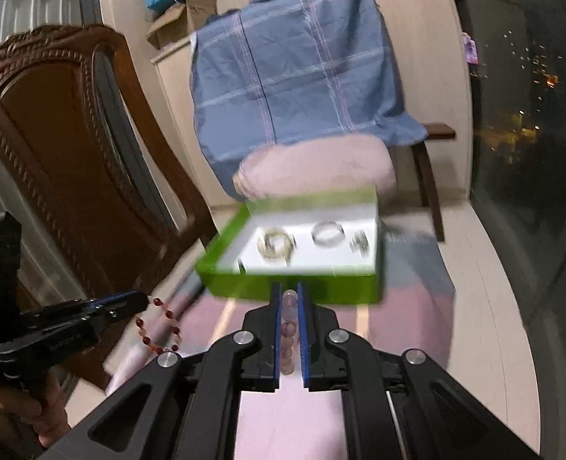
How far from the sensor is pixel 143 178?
1.256 m

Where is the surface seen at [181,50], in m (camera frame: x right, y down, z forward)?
(-0.569, -0.984, 1.024)

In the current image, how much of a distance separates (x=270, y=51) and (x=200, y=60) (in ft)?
1.278

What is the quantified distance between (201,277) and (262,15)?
1.097m

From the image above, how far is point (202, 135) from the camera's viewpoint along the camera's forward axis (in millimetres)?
1090

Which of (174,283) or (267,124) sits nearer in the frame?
(174,283)

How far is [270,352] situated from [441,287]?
0.341 metres

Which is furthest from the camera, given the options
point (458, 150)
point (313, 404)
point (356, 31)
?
point (458, 150)

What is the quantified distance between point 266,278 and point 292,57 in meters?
0.964

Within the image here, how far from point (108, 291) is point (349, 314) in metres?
0.359

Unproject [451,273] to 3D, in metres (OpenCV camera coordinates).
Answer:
(0.644, 0.171, 0.787)

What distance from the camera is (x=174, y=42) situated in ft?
3.386

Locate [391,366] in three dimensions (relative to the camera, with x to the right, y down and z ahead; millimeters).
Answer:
(34, 44, 65)

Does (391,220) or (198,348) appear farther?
(391,220)

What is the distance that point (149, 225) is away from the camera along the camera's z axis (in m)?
0.417

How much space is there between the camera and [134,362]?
0.950 ft

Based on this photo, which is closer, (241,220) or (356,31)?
(241,220)

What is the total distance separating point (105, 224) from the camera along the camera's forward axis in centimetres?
34.2

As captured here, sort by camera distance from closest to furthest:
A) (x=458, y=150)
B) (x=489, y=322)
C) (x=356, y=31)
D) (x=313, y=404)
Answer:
(x=313, y=404), (x=489, y=322), (x=356, y=31), (x=458, y=150)

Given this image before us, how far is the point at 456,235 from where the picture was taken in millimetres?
934

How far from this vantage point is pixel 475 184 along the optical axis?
0.976m

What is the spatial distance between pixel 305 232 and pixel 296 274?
0.610 ft

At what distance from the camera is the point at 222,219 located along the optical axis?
151.0 centimetres
